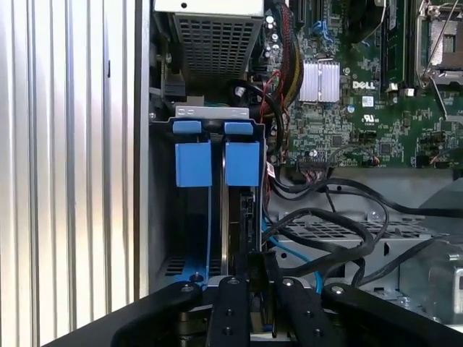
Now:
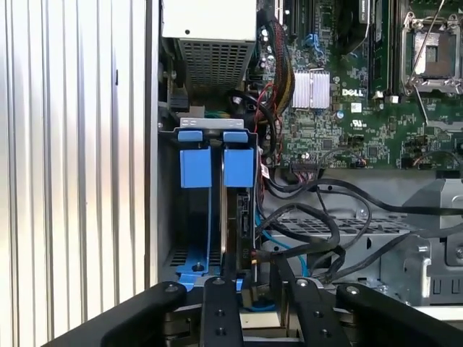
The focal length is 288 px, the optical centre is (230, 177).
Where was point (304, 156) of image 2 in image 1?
[311, 154]
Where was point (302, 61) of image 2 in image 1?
[310, 51]
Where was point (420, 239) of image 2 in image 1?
[450, 246]
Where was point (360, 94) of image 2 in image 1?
[372, 87]
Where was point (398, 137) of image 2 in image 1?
[413, 134]
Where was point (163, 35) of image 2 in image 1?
[156, 8]
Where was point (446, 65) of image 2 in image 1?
out of view
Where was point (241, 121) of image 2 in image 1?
[247, 110]
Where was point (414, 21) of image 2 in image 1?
[430, 8]
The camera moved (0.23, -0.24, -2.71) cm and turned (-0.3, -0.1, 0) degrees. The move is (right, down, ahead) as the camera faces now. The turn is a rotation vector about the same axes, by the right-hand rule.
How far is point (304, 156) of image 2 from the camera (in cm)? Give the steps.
Same point in image 1: (311, 154)
Lens distortion: small
Without the rotation = (311, 154) rotated by (0.3, 0.1, 0) degrees = (312, 152)
Parallax in x = 312 - 304 = 8 px, too small to triangulate
Depth by eye ~ 33.2 cm
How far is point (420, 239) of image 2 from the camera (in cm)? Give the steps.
Same point in image 1: (450, 246)
Lens distortion: small
Without the rotation = (450, 246) rotated by (0.3, 0.1, 0) degrees = (451, 244)
Parallax in x = 451 - 420 = 31 px
Pixels from centre = 451 - 230 = 221 px
Depth = (focal length * move right - pixels from centre * move ahead) / parallax = (288 * 0.23 - 221 * (-2.71)) / 31 = (66.24 - (-598.91)) / 31 = 665.15 / 31 = 21.5 cm
